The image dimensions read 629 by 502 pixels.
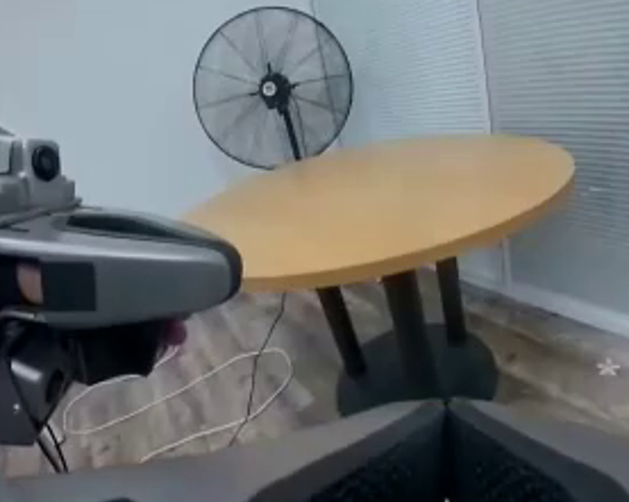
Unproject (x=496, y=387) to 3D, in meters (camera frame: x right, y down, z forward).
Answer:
(0.529, 0.436, 0.912)

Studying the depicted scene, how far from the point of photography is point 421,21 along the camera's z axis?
3.757 feet

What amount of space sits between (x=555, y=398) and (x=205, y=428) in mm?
1175

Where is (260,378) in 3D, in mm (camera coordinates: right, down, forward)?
(-227, 487, 1361)

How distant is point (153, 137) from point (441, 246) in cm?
180.5

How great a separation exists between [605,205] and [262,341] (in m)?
1.456

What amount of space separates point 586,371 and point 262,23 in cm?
198.2

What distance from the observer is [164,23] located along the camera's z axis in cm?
164.1

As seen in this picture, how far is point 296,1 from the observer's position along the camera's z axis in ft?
5.765

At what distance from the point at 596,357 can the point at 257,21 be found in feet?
6.575

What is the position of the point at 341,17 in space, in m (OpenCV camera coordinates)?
(0.061, -1.170, 1.556)

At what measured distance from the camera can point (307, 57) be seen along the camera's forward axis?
5.280 ft

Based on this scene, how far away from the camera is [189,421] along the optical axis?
1274 mm

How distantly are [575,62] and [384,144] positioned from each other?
693 millimetres

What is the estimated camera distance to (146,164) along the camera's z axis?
5.953 feet

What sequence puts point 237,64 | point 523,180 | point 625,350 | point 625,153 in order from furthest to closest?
point 237,64, point 625,350, point 625,153, point 523,180

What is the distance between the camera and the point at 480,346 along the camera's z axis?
1074 mm

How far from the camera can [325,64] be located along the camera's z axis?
5.317 ft

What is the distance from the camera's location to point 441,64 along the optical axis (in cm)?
114.6

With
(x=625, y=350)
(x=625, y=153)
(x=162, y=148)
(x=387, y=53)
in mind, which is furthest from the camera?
(x=162, y=148)

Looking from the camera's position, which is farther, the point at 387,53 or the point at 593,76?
the point at 387,53

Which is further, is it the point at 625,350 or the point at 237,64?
the point at 237,64

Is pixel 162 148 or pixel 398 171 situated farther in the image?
pixel 162 148
